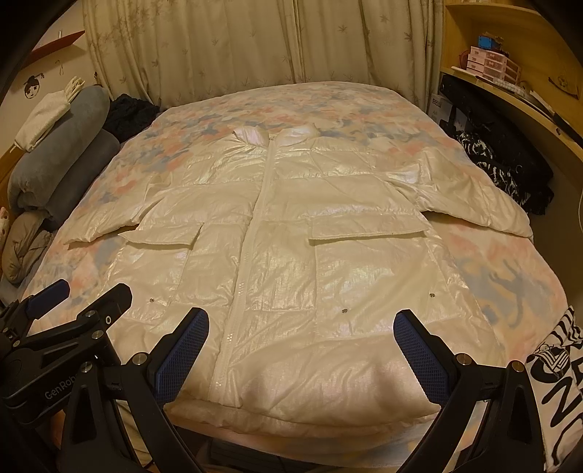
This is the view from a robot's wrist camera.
I'd like the distance from the camera to the point at (434, 378).
[A] 196 millimeters
[B] 348 millimeters
[C] 62 millimeters
[D] 111 millimeters
[C]

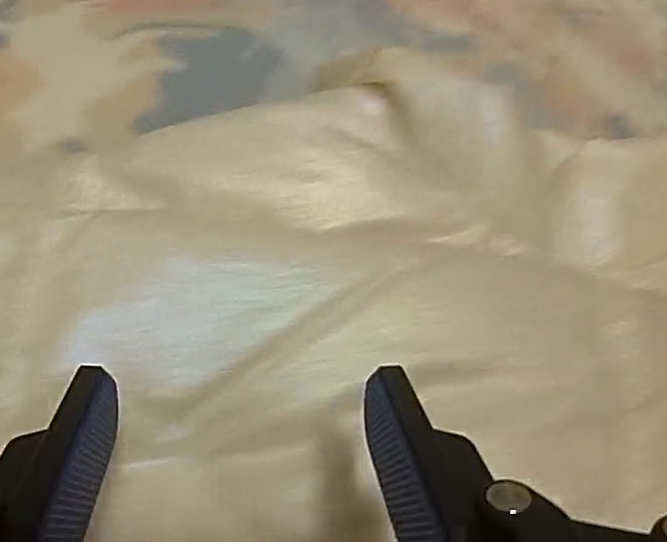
I'd like the distance from the camera to the point at (25, 2).
[A] 555 millimeters
[B] 366 millimeters
[B]

